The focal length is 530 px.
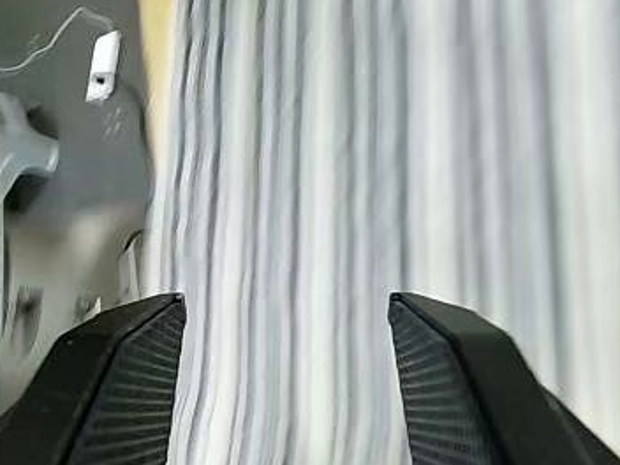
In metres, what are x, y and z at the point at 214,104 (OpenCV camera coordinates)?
(-0.040, -0.053, 0.228)

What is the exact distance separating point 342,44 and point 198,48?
7.8 centimetres

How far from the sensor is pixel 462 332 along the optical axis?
72 mm

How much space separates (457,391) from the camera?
2.55 inches

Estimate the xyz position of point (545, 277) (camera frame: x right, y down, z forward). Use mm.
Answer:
(60, 12, 137)

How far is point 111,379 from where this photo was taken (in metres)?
0.07

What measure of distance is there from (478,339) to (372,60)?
0.14m

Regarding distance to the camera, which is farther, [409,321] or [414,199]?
[414,199]

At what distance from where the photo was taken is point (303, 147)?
0.20 m

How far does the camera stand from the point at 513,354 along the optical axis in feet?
0.23

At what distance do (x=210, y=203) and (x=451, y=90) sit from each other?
101 millimetres

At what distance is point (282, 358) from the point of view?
0.18 m

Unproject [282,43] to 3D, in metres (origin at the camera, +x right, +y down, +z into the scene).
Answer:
(-0.011, -0.073, 0.213)

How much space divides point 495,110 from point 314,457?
11.7cm

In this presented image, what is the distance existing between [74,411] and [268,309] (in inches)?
5.08

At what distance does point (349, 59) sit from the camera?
192 millimetres

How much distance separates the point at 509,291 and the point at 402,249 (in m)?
0.03

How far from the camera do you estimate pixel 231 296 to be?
0.648 ft

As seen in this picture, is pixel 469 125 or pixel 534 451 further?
pixel 469 125

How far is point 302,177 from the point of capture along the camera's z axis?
192 millimetres

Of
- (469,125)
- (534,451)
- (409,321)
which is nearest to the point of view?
(534,451)

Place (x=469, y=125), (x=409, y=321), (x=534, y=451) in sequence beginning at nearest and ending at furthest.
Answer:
(x=534, y=451) → (x=409, y=321) → (x=469, y=125)
